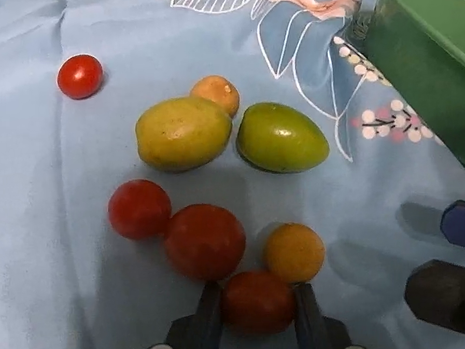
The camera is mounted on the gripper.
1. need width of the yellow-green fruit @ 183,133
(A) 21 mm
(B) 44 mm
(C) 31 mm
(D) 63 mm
B
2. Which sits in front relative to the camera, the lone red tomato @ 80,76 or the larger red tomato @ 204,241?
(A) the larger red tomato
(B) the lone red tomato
A
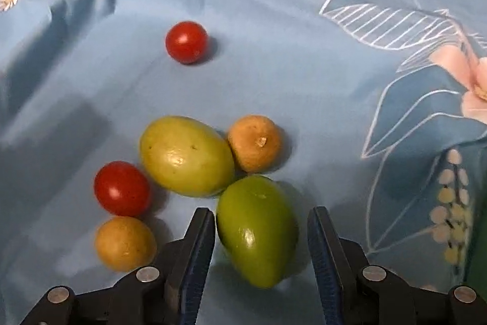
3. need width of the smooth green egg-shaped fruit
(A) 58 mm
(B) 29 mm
B
